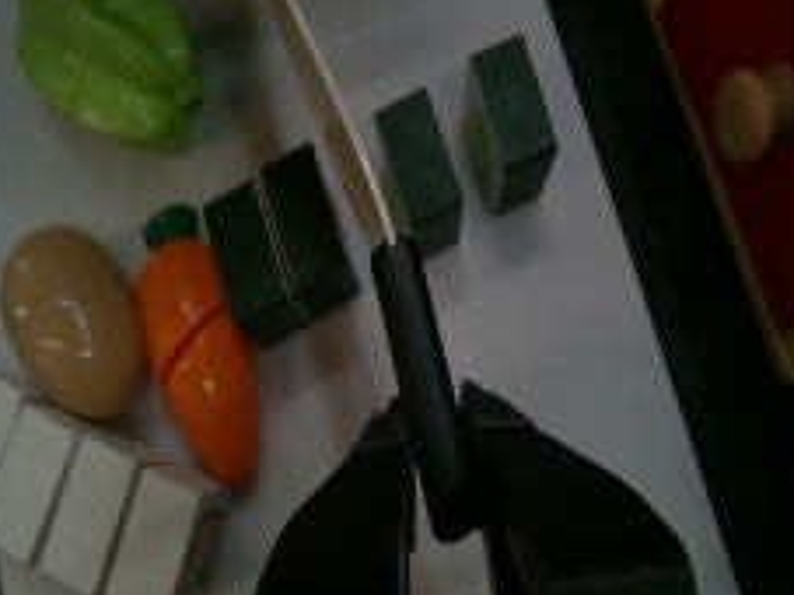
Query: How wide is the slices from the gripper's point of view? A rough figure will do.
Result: Around 0.02 m.
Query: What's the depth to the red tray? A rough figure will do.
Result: Around 0.19 m.
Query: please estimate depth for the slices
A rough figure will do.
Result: Around 0.21 m.
